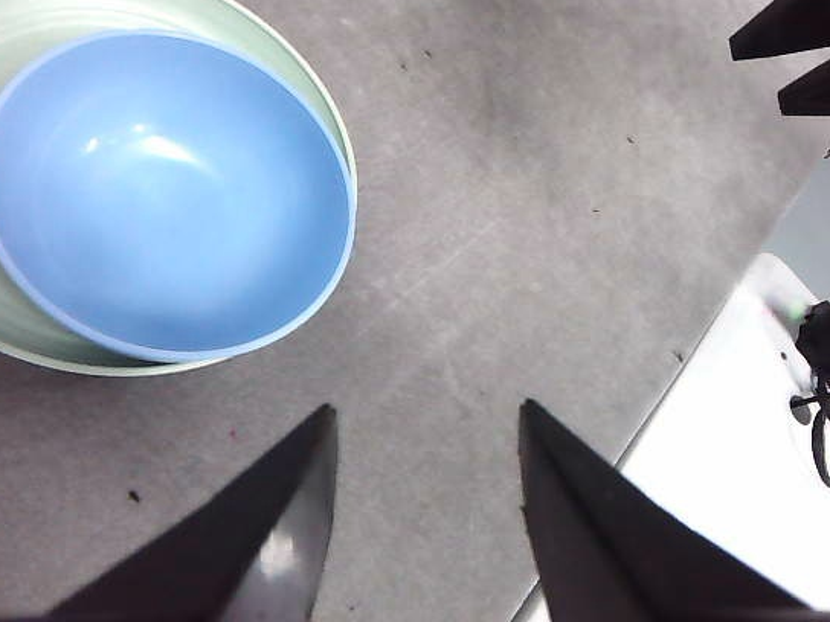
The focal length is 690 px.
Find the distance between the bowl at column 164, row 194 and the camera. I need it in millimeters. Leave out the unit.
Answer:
307
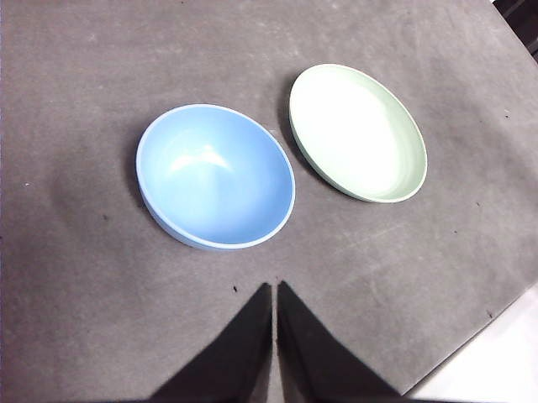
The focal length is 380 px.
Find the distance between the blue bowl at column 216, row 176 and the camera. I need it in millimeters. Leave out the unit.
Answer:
368
